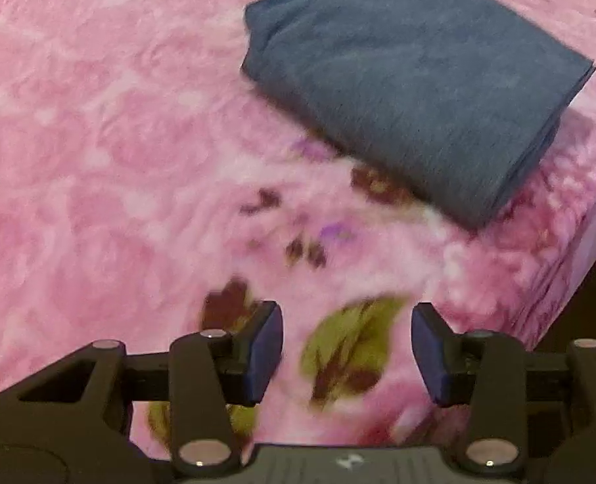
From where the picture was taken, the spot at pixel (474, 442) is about 6.4 centimeters away.
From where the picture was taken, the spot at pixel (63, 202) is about 31.0 centimeters away.
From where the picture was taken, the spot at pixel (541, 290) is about 34.8 centimeters away.
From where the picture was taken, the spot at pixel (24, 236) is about 28.9 centimeters away.
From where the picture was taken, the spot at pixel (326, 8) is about 37.3 centimeters away.
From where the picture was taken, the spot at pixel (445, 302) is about 28.0 centimeters away.
